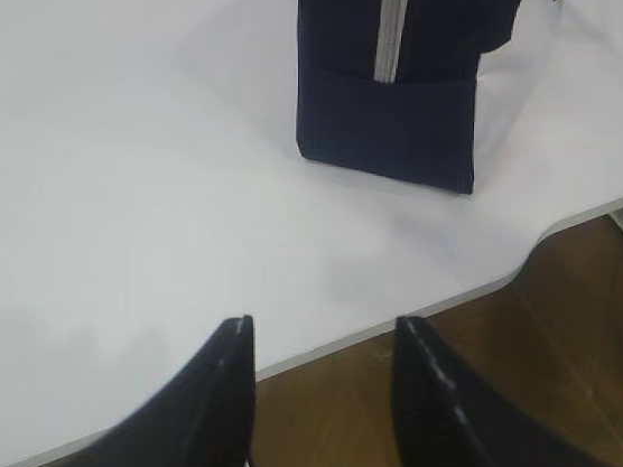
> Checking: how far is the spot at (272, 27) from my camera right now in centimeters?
55.8
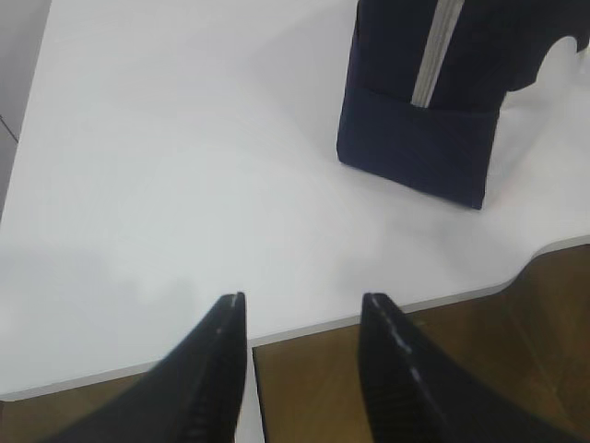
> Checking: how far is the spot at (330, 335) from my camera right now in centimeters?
38.6
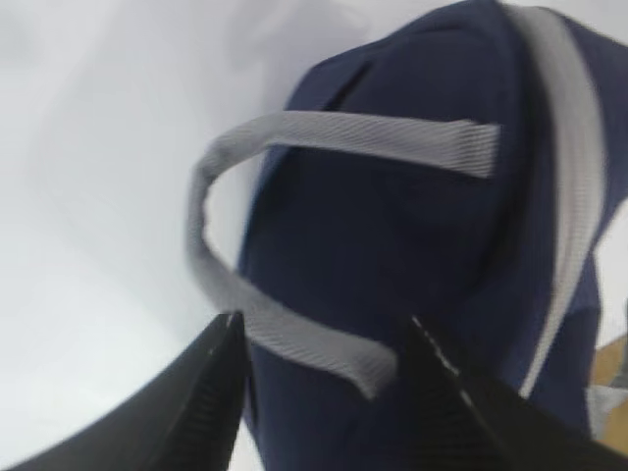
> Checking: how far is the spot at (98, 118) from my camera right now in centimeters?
34.0
